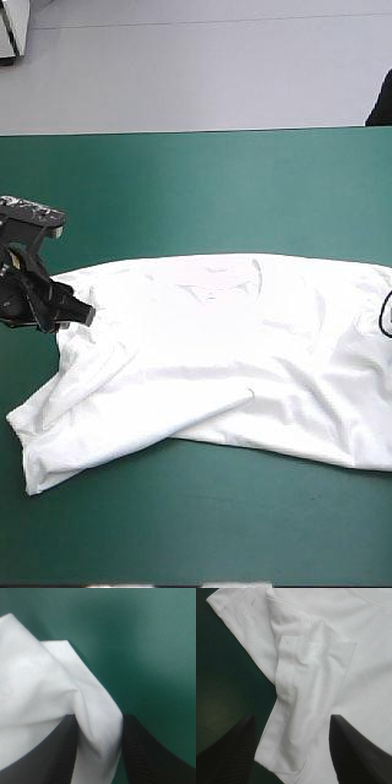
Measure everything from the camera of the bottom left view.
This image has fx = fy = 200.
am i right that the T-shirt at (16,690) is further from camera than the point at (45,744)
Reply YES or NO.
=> YES
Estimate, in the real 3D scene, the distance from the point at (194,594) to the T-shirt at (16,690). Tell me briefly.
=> Just about 10.4 cm.
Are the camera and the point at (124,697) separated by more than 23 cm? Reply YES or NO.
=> NO
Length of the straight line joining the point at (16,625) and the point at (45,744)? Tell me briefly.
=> Around 6.1 cm.
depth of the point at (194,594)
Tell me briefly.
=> Estimated at 9.8 cm.
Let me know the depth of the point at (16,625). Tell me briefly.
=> 10.3 cm or so.
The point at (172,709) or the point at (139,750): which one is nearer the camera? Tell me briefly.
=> The nearer one is the point at (139,750).
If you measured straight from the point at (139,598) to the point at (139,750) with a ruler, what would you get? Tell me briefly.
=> It comes to 7.2 cm.
